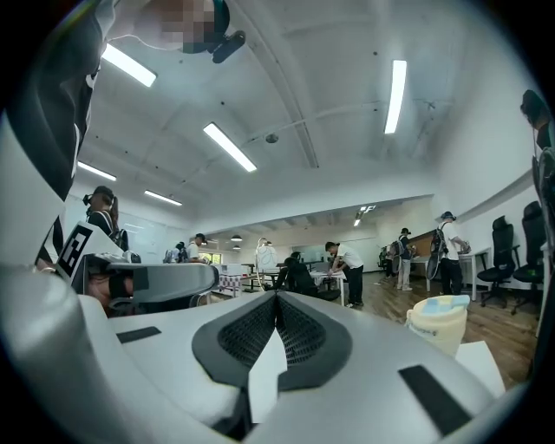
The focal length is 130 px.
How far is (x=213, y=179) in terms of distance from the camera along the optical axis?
3.70 m

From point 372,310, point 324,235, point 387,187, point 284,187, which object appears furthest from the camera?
point 324,235

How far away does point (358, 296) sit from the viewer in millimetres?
2109

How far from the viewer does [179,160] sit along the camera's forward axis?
2756 mm

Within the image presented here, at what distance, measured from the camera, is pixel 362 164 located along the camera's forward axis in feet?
8.53

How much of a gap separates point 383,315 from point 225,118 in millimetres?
4410

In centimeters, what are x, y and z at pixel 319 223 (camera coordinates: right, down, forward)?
(170.6, -7.5, 529.2)

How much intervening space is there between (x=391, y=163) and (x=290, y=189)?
2579 millimetres

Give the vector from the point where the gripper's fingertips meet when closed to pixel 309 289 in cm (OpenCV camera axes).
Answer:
(50.2, 99.0, 185.9)

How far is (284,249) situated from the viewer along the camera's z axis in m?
5.44

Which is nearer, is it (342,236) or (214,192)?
(214,192)

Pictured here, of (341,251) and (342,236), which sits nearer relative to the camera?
(341,251)

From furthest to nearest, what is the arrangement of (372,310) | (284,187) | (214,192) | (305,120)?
(214,192), (284,187), (372,310), (305,120)

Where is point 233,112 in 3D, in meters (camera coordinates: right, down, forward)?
(-0.803, -2.019, 1.827)

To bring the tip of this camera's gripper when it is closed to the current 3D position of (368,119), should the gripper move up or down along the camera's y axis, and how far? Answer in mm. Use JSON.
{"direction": "up", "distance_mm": 1996}

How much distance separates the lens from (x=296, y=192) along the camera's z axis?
3138 millimetres

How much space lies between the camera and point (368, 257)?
5.08 m

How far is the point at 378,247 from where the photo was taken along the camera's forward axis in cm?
498.7

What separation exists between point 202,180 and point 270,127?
8.902ft

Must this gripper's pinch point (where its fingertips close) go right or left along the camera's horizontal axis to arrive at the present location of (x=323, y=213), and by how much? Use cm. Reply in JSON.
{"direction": "right", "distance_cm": 104.4}

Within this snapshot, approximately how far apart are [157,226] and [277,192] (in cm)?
419.1

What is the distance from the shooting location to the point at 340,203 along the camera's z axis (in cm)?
265.1

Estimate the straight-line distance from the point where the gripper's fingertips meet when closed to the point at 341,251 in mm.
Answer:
2609

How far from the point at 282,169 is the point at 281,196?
796 mm

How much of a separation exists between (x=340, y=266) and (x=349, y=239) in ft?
10.79

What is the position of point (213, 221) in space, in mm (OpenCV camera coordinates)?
(-2195, -120, 4135)

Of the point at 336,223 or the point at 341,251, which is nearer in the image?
the point at 341,251
